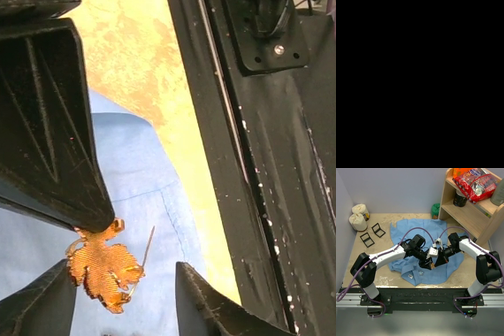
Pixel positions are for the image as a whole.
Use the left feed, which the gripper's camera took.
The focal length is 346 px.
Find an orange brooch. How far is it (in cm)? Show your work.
Position in the image: (104, 270)
Edges: (95, 298), (116, 218)
Apparent span = sqrt((116 - 95)^2 + (298 - 218)^2) = 83 px
Actual span: about 3.7 cm
Depth = focal length * actual span / apparent span = 346 * 3.7 / 83 = 15.4 cm
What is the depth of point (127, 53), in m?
0.302
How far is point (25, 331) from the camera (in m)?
0.080
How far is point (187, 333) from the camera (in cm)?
11.0
